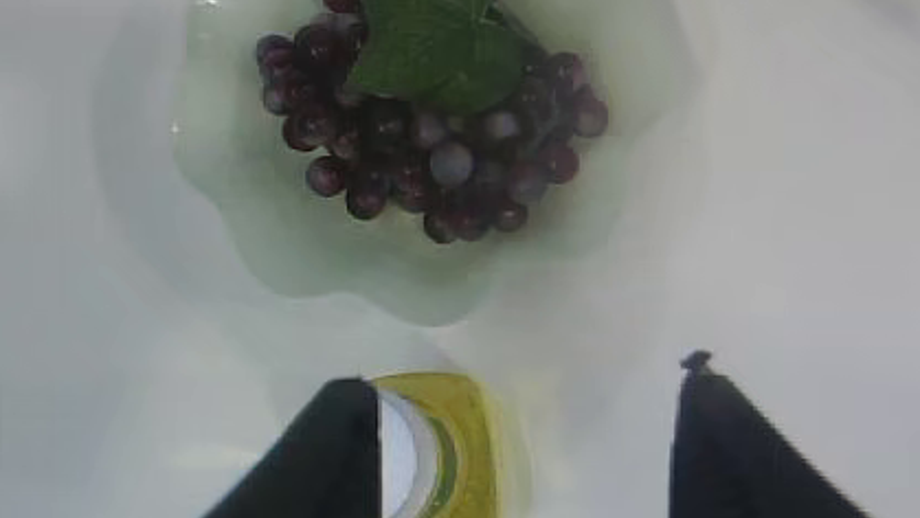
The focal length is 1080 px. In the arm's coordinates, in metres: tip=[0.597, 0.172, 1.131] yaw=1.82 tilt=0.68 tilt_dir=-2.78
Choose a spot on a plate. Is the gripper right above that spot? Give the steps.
Plate: pixel (229, 42)
Spot straight below the gripper: (589, 497)
Error right in the picture ≈ -0.166 m
Error up in the picture ≈ 0.204 m
Picture right, in the arm's axes = (cos(yaw), sin(yaw)) = (cos(1.82), sin(1.82)) = (-0.247, 0.969)
Picture up, in the arm's axes = (-sin(yaw), cos(yaw)) = (-0.969, -0.247)
Move = error right * picture right + error up * picture up = -0.166 * (-0.247, 0.969) + 0.204 * (-0.969, -0.247) = (-0.157, -0.211) m
New position = tip + move = (0.597, 0.172) + (-0.157, -0.211) = (0.440, -0.039) m
Length of the move = sqrt((-0.157)^2 + (-0.211)^2) = 0.263 m
Lined up (within 0.02 m)? 0.263 >= 0.02, so no
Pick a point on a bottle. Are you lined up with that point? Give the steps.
Bottle: pixel (440, 457)
Spot straight below the gripper: (589, 497)
Error right in the picture ≈ -0.038 m
Error up in the picture ≈ 0.008 m
Picture right, in the arm's axes = (cos(yaw), sin(yaw)) = (cos(1.82), sin(1.82)) = (-0.247, 0.969)
Picture up, in the arm's axes = (-sin(yaw), cos(yaw)) = (-0.969, -0.247)
Move = error right * picture right + error up * picture up = -0.038 * (-0.247, 0.969) + 0.008 * (-0.969, -0.247) = (0.002, -0.039) m
New position = tip + move = (0.597, 0.172) + (0.002, -0.039) = (0.599, 0.133) m
Length of the move = sqrt(0.002^2 + (-0.039)^2) = 0.039 m
Lined up (within 0.02 m)? 0.039 >= 0.02, so no
